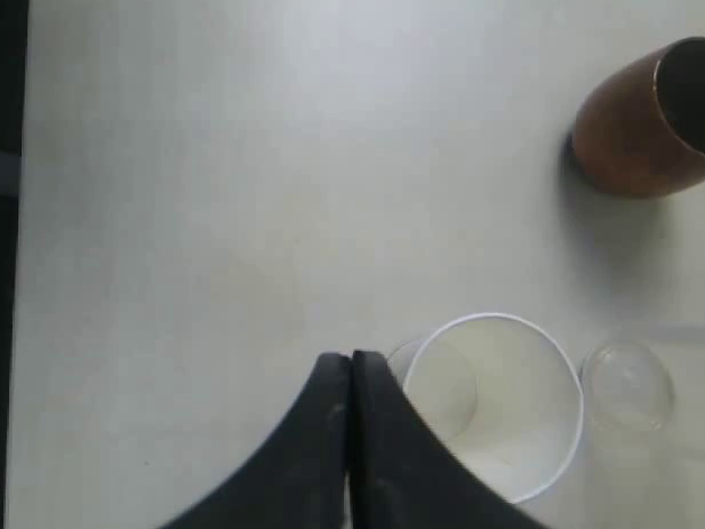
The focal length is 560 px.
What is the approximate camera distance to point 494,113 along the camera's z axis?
342 millimetres

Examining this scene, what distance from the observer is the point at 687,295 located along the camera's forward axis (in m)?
0.344

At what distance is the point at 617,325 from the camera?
13.11 inches

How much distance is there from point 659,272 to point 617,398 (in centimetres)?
8.2

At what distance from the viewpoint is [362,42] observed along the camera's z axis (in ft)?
1.098

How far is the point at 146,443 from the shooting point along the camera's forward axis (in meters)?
0.278

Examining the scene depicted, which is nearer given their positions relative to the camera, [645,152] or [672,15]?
[645,152]

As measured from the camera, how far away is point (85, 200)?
0.956 feet

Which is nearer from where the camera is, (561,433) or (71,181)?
(561,433)

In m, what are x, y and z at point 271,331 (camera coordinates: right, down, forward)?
(-0.043, 0.035, 0.297)

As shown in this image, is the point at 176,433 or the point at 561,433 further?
the point at 176,433

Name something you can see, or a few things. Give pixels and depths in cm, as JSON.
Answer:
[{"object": "bottle", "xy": [627, 386], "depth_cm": 32.7}, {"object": "reddish-brown wooden cup", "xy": [648, 119], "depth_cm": 27.5}]

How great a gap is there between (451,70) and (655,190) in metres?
0.135

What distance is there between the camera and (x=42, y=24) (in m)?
0.302

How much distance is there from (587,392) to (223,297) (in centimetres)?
20.9

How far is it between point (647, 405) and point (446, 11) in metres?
0.263

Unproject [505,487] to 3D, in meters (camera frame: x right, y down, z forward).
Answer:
(0.064, 0.092, 0.239)

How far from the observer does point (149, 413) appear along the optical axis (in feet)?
0.921
